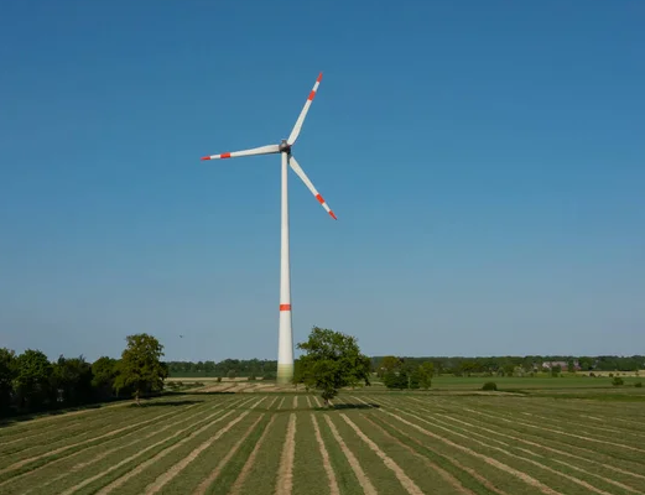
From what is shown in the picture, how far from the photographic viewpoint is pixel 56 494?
3179cm

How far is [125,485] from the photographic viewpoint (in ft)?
110

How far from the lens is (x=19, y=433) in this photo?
64.6 m

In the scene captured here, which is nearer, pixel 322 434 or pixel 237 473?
pixel 237 473

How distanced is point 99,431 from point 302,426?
781 inches

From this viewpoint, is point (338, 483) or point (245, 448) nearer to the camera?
point (338, 483)

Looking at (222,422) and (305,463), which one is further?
(222,422)

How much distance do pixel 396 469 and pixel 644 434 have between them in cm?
3128

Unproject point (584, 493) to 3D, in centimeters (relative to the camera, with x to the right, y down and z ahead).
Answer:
(1209, 1134, 3084)

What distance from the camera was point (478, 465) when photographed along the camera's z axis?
1522 inches

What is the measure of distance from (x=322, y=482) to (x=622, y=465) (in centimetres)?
1837

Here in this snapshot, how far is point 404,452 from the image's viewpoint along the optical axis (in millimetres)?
44906

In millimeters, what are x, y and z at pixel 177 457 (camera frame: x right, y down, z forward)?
(-9515, 13796, 43422)

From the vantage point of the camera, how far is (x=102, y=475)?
121 ft

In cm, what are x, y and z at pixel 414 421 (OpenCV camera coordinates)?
(985, 1874, 7166)

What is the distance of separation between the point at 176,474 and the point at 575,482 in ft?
68.7

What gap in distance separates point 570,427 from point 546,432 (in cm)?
670

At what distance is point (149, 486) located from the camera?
1299 inches

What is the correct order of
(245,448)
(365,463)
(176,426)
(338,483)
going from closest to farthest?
(338,483) < (365,463) < (245,448) < (176,426)

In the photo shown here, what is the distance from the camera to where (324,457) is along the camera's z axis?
4274cm

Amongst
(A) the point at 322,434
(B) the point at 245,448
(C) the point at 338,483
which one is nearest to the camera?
(C) the point at 338,483

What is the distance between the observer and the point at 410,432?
193 feet

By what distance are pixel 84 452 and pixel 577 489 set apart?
111 ft
